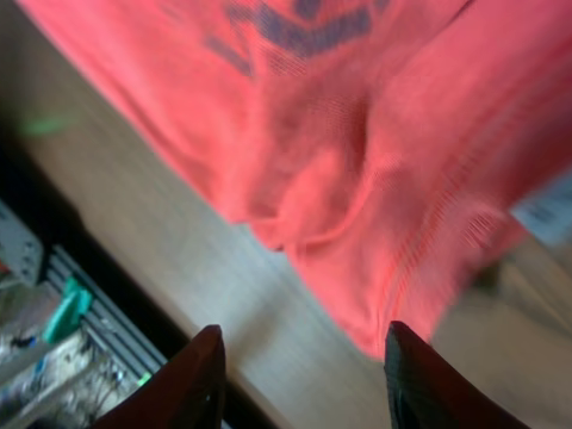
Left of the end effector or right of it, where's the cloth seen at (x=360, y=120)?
Right.
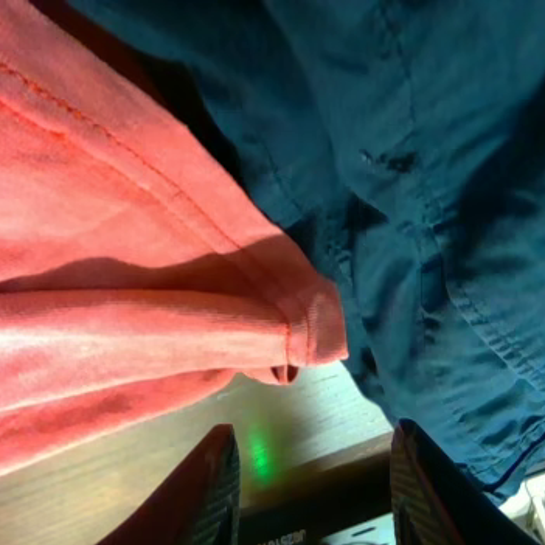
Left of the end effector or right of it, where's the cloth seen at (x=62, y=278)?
Left.
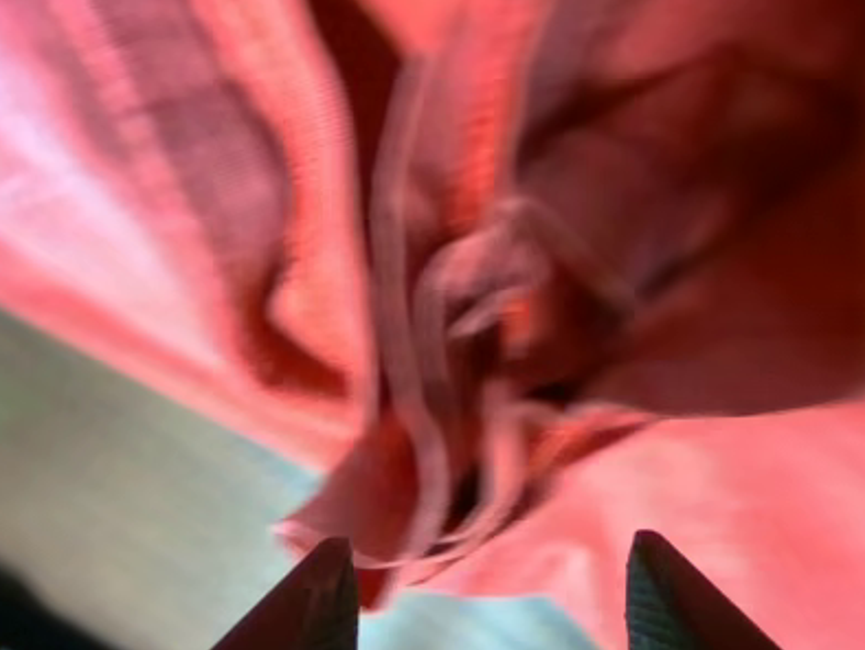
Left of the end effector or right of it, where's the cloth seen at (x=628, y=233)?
Right.
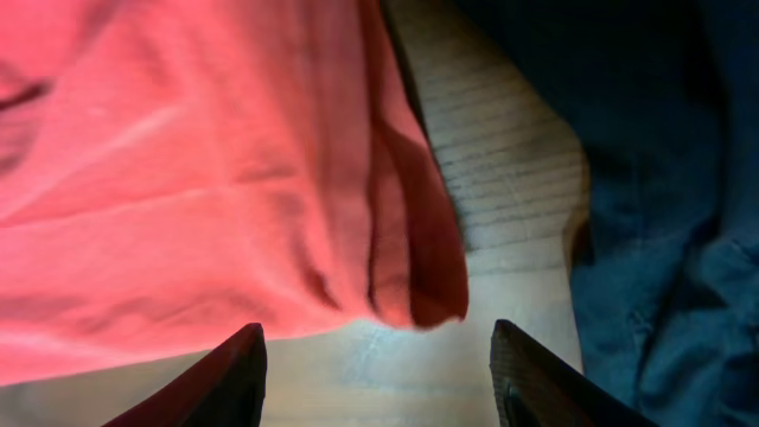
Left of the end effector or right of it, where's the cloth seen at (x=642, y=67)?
Right.
